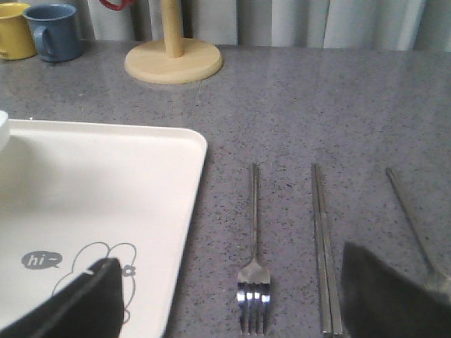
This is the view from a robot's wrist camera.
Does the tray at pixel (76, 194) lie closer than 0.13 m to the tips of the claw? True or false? False
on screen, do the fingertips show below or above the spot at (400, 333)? Above
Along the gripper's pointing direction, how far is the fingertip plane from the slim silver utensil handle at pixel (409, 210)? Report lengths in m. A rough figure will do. 0.22 m
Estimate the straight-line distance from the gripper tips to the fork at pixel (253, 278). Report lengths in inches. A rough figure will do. 7 in
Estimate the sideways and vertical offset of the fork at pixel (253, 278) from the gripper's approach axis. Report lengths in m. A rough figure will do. Right: 0.02 m / down: 0.10 m
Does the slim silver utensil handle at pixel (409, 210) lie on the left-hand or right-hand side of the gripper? Right
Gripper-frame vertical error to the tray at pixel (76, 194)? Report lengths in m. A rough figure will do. Down: 0.07 m
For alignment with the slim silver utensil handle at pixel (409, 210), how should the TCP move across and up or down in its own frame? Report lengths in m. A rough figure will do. Right: 0.16 m / down: 0.08 m
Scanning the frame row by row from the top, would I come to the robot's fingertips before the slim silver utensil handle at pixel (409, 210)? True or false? False
